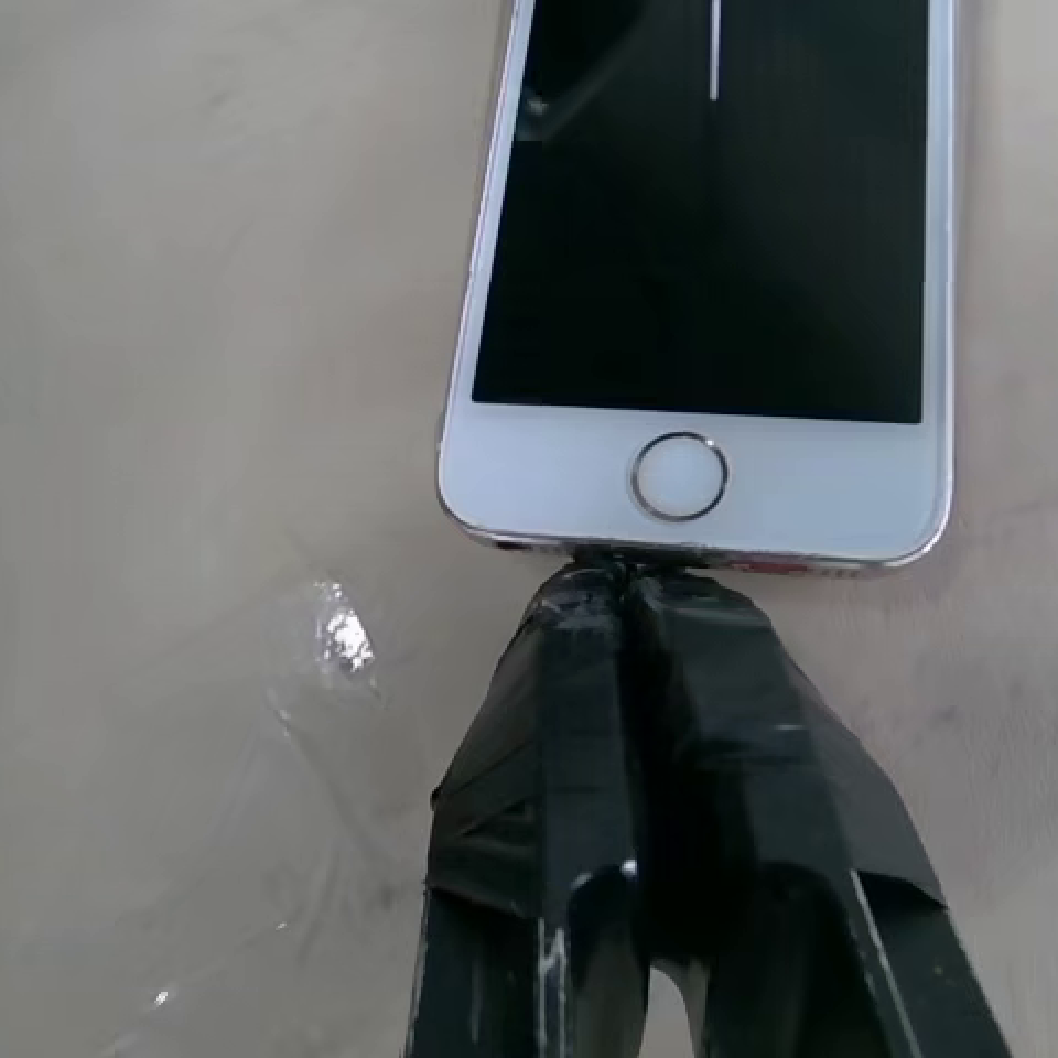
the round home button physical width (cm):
1.1
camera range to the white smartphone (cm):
9.7
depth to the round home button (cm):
9.6
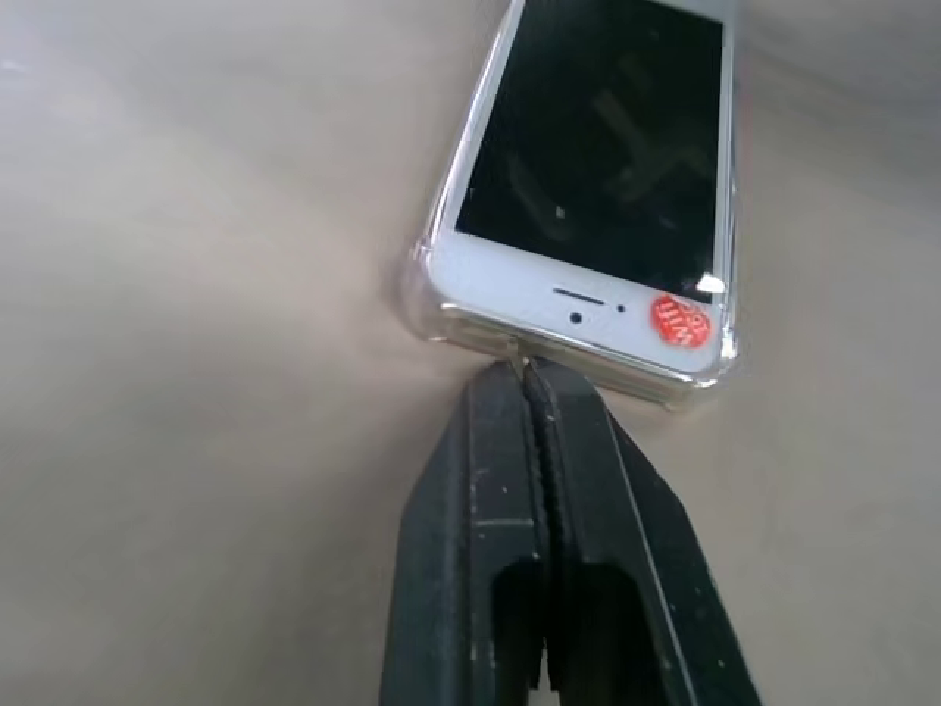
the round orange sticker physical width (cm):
1.1
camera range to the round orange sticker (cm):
10.7
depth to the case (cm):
10.4
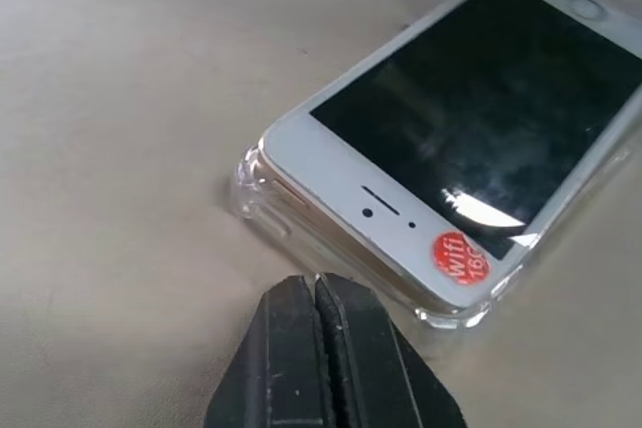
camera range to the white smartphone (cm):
11.9
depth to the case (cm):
10.9
